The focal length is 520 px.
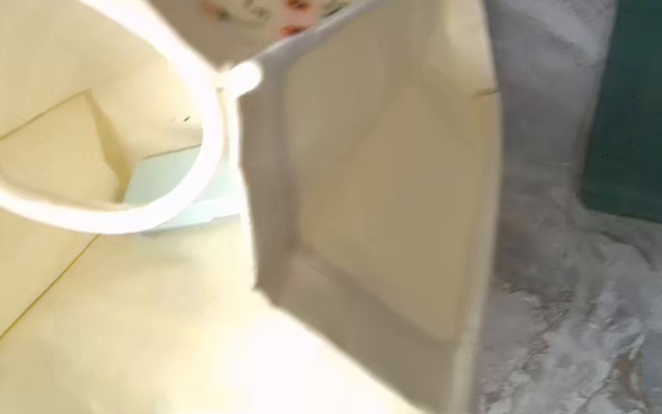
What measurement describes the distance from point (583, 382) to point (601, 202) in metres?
0.117

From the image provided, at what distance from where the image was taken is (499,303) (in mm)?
389

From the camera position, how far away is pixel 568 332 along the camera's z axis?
0.370 metres

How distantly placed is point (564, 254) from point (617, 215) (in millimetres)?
44

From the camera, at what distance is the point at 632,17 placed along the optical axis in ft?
1.433

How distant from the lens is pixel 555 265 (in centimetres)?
38.8

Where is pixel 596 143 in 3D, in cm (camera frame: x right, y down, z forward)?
(19.4, -4.5, 40.5)

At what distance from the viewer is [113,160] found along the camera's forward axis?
400mm

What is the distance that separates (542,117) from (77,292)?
14.83 inches

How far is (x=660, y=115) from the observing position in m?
0.400

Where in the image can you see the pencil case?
(165,184)

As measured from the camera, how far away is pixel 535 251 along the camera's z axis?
396 millimetres

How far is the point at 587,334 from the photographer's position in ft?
1.201

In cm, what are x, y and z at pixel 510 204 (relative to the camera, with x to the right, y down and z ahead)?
(13.4, -0.4, 41.4)
